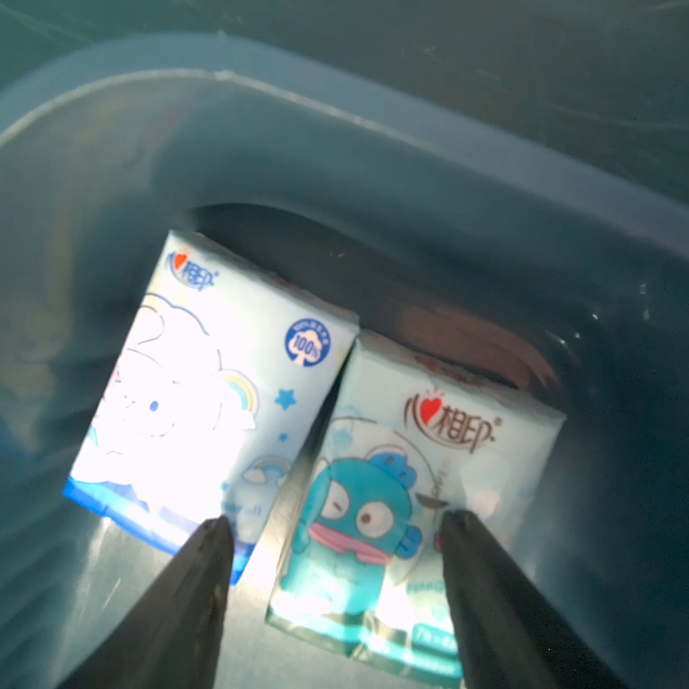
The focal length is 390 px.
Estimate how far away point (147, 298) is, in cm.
8.6
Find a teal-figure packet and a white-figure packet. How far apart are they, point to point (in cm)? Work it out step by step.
Teal-figure packet: pixel (407, 495), depth ≈ 8.5 cm
White-figure packet: pixel (203, 394), depth ≈ 8.7 cm
Offset across the image ≈ 5.0 cm
Depth offset = 8.7 - 8.5 = 0.2 cm
Total distance = √(offset across the image² + depth offset²) = √(5.0² + 0.2²) = 5.0 cm
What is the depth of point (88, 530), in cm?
13.0
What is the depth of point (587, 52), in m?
0.11
